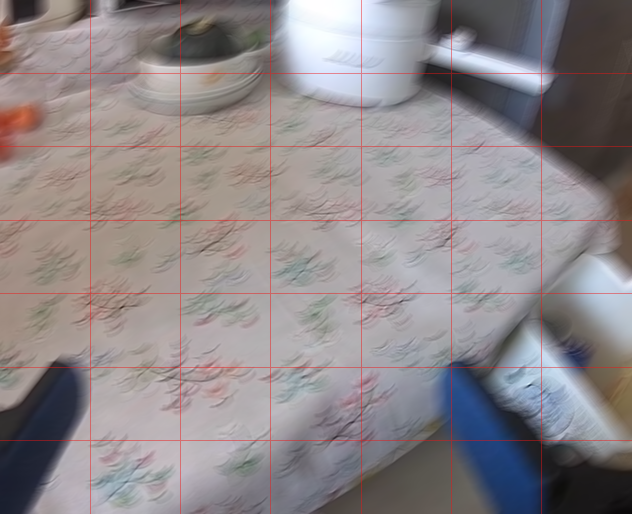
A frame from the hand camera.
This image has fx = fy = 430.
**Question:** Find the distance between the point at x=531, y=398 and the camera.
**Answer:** 427 mm

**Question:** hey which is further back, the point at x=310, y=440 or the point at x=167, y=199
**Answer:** the point at x=167, y=199

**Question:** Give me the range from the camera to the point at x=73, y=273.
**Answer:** 316 mm

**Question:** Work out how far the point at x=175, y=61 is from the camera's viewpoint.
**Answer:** 477 mm

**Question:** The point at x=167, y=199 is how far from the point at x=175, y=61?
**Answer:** 210 mm

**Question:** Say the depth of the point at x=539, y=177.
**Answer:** 514 mm

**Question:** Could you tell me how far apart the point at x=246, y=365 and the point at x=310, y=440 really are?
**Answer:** 68 mm

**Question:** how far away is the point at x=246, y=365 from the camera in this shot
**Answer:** 284 mm

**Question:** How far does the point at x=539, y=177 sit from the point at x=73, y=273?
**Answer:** 559 mm

